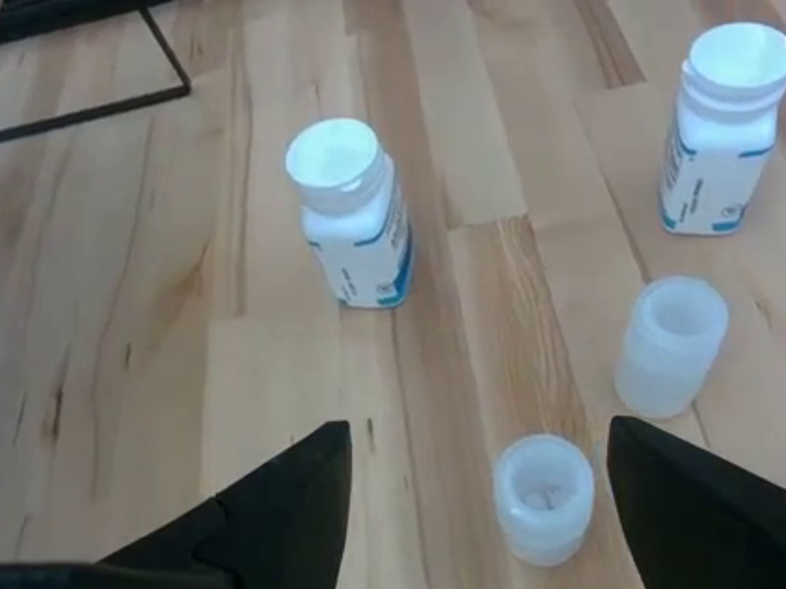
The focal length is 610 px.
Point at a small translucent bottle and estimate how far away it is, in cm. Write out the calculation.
Pixel: (675, 332)
Opposite edges: (626, 333), (713, 362)
Span in pixels = √((713 − 626)² + (362 − 333)²) = 92 px
Actual span ≈ 3.0 cm
Depth = focal length × actual span / span in pixels = 610 × 3.0 / 92 = 19.9 cm
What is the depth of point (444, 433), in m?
0.265
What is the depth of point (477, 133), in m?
0.352
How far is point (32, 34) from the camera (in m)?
0.495
